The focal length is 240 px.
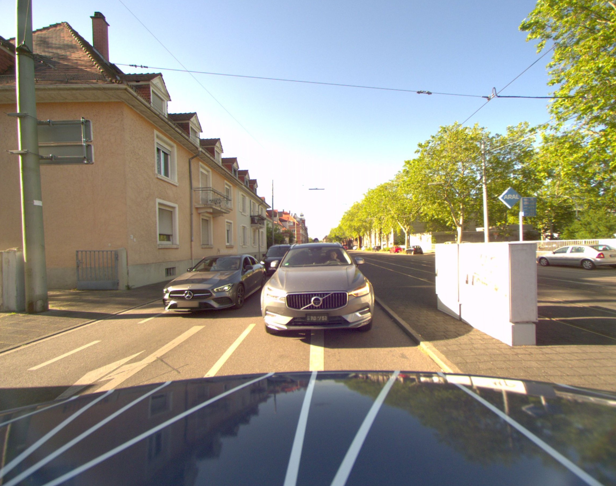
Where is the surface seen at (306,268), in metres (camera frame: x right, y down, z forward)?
(-0.03, 0.67, 6.26)

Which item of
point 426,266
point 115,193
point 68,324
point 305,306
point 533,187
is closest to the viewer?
point 305,306

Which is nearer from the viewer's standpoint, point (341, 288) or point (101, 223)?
point (341, 288)

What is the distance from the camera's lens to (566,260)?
14377 millimetres

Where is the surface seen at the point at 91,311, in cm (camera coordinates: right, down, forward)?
(-607, 192, 698)

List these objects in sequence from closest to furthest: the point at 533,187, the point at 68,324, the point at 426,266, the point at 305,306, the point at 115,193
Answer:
the point at 305,306, the point at 68,324, the point at 115,193, the point at 426,266, the point at 533,187

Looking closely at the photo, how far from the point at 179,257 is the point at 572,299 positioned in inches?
603

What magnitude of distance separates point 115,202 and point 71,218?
179 centimetres

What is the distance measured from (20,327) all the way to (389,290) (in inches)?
373

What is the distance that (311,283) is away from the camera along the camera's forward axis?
13.7ft

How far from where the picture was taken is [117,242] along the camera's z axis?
9488 mm

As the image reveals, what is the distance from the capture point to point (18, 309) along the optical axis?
6079 millimetres

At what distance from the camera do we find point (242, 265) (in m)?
7.80

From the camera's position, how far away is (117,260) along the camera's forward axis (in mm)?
9131

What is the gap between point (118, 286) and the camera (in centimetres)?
918

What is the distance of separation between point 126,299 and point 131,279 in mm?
1407

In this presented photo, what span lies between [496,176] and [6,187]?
3611cm

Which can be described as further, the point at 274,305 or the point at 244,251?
the point at 244,251

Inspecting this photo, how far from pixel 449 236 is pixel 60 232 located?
48156 mm

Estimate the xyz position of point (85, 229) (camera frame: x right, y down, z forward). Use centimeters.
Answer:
(-841, -50, 952)

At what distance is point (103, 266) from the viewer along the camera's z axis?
9.51 m

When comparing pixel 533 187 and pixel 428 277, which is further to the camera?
pixel 533 187

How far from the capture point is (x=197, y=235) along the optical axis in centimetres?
1511
